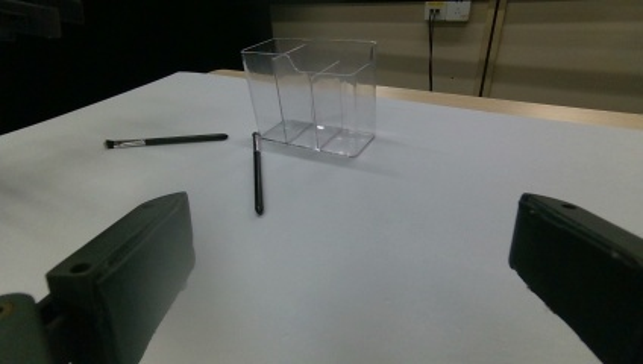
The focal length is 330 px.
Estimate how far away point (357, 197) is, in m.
0.279
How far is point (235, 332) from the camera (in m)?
0.186
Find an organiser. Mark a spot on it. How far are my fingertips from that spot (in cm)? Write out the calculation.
Where the fingertips would meet: pixel (347, 200), depth ~ 11.2 cm
Organiser: pixel (308, 75), depth ~ 30.4 cm
Ahead = object depth - fingertip depth = 30.4 - 11.2 = 19.2 cm
Right of the fingertips ~ -2.0 cm
Down from the fingertips ~ -10.4 cm
Total distance = sqrt(ahead**2 + right**2 + down**2) = sqrt(19.2**2 + (-2.0)**2 + (-10.4)**2) = 21.9 cm
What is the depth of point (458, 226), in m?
0.240
